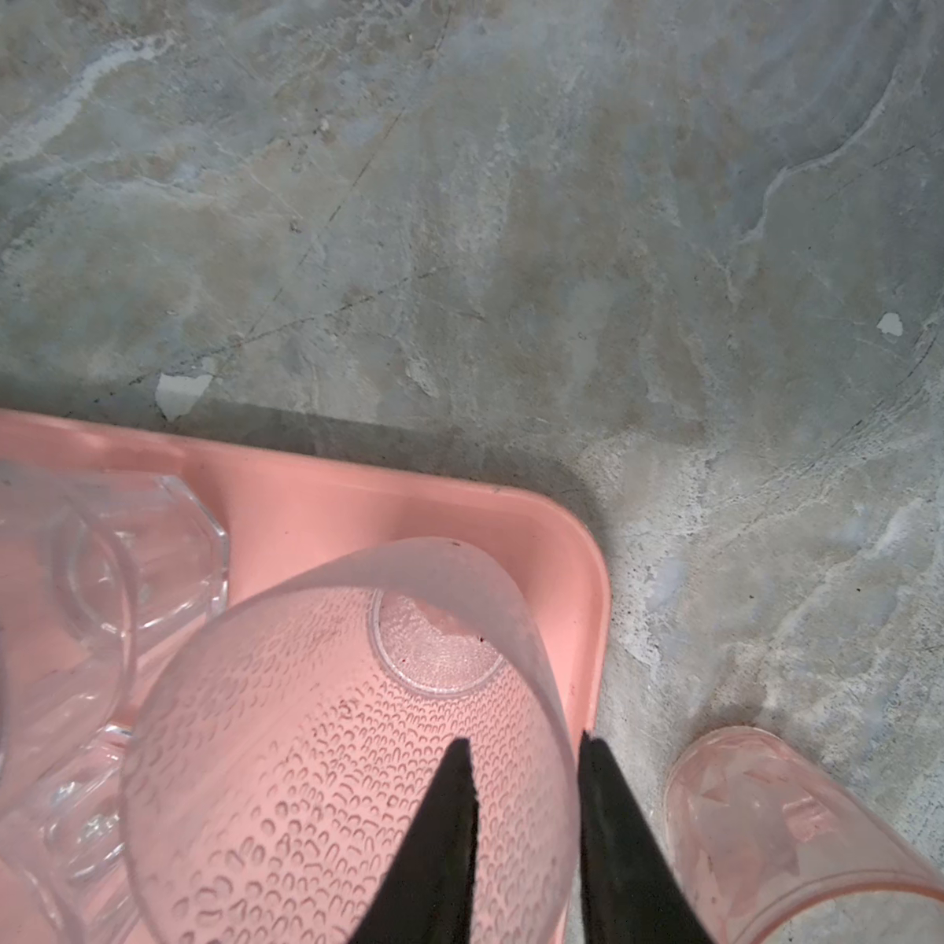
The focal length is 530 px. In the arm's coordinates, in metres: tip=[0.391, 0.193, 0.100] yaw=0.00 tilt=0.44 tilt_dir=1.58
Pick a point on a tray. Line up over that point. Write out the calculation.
Tray: at (319, 491)
Where the gripper would land: (519, 610)
Offset right in the image ≈ -0.071 m
Offset up in the image ≈ 0.040 m
Image right, in the arm's axes = (cos(yaw), sin(yaw)) = (cos(0.00), sin(0.00)) = (1.000, 0.000)
Image up, in the arm's axes = (-sin(yaw), cos(yaw)) = (0.000, 1.000)
Move = offset right × image right + offset up × image up = -0.071 × (1.000, 0.000) + 0.040 × (0.000, 1.000) = (-0.071, 0.040) m
Target = tip + move = (0.391, 0.193) + (-0.071, 0.040) = (0.320, 0.233) m
Length of the move = √((-0.071)² + 0.040²) = 0.081 m
Already lined up (within 0.02 m)? 0.081 ≥ 0.02, so no
